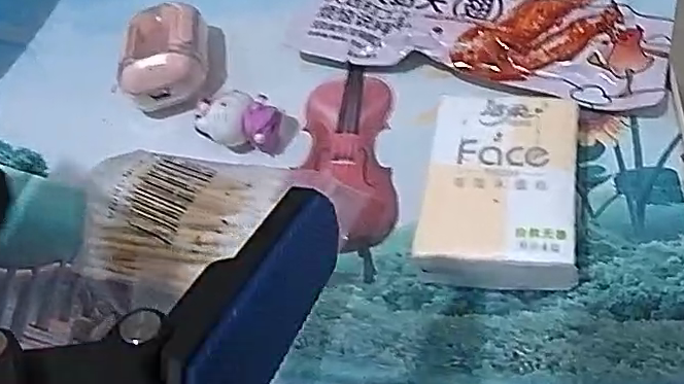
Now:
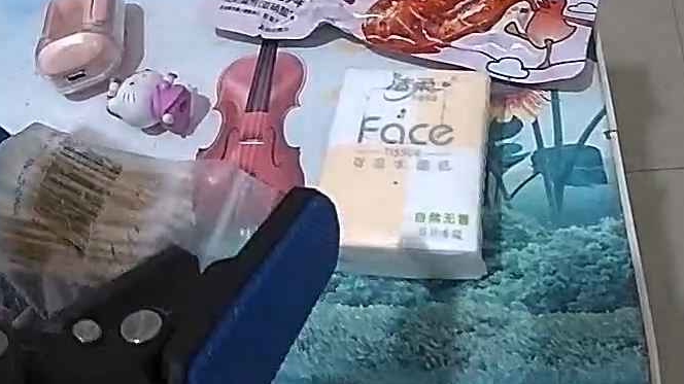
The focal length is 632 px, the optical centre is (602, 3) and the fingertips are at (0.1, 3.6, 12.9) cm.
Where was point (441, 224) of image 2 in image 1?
[540, 239]
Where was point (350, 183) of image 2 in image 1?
[451, 202]
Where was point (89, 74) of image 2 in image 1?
[173, 93]
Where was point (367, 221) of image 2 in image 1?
[469, 237]
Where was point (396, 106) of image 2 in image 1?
[492, 130]
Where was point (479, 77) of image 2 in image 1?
[567, 104]
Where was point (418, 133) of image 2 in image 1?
[515, 155]
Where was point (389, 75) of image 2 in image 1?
[484, 101]
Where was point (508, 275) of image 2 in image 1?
[595, 286]
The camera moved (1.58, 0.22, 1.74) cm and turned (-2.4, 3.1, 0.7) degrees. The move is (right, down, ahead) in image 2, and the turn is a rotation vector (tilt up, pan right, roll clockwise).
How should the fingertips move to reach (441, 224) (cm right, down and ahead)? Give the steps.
Match in image 1: (540, 239)
Lens distortion: too large to triangulate
Estimated depth ≈ 15.0 cm
Right of the camera ≈ -4.1 cm
Down from the camera ≈ 5.6 cm
From the fingertips = (right, down, depth) - fingertips = (-4.1, 5.6, 15.0) - (0.1, 3.6, 12.9) = (-4.2, 2.0, 2.1) cm
Between the fingers? no
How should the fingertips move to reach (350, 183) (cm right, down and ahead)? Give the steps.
Match in image 1: (451, 202)
Lens distortion: too large to triangulate
Estimated depth ≈ 15.6 cm
Right of the camera ≈ -6.8 cm
Down from the camera ≈ 4.9 cm
From the fingertips = (right, down, depth) - fingertips = (-6.8, 4.9, 15.6) - (0.1, 3.6, 12.9) = (-6.9, 1.3, 2.7) cm
Between the fingers? no
